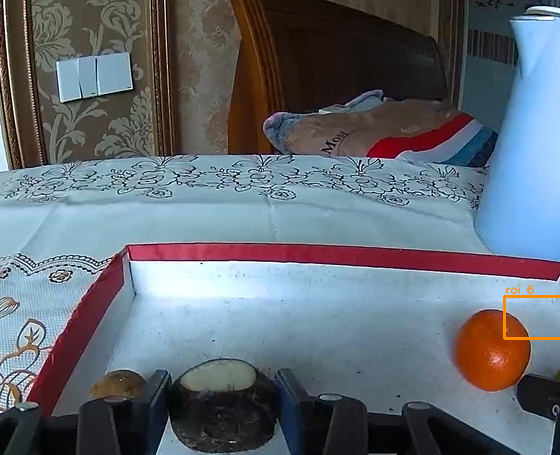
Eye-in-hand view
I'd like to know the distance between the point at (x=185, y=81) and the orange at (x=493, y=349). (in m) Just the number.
1.010
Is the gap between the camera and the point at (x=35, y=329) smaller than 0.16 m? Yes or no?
No
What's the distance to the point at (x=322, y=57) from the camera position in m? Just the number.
1.258
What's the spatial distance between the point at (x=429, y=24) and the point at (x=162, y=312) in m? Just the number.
2.672
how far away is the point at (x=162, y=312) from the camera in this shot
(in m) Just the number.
0.220
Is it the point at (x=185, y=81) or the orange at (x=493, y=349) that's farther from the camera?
point at (x=185, y=81)
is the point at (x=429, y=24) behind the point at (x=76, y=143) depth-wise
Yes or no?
Yes
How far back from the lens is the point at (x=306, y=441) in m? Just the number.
0.095
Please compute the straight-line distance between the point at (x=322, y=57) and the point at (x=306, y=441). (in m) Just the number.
1.325
